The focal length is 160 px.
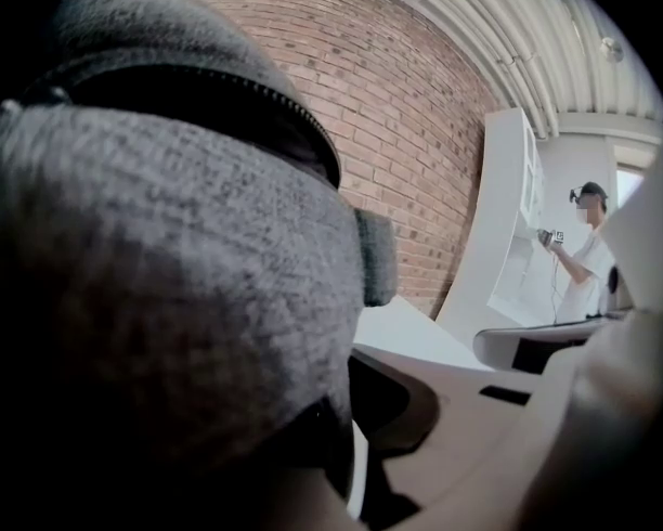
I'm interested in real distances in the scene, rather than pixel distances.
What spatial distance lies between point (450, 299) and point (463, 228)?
0.447m

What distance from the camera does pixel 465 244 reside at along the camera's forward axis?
2.947 ft

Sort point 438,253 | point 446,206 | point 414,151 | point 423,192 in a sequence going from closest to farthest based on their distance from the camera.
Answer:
point 414,151 < point 423,192 < point 446,206 < point 438,253

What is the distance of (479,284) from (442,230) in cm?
36.1

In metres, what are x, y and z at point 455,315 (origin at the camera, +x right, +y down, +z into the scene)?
(0.734, 0.300, 0.817)

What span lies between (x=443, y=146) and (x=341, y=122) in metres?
0.557

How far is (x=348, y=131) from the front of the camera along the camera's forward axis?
477 millimetres

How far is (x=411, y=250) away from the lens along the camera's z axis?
744mm

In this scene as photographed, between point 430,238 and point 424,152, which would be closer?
point 424,152

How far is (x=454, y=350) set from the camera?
1.012ft

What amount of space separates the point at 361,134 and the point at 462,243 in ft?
2.906

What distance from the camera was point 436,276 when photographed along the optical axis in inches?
34.76

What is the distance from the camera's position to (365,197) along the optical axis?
58.2cm

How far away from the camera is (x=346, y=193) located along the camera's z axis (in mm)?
553

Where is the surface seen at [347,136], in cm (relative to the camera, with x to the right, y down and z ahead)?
(5.7, -45.4, 48.1)

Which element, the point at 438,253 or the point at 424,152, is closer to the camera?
the point at 424,152

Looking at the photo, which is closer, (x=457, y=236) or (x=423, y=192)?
(x=423, y=192)

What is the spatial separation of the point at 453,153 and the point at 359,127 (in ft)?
1.898

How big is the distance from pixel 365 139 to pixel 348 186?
19.9cm

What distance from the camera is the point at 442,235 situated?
792 mm

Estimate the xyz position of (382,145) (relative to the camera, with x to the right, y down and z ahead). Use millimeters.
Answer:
(200, -461, 531)

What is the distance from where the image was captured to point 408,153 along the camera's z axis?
22.59 inches

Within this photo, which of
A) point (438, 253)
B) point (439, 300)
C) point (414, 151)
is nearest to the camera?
point (414, 151)
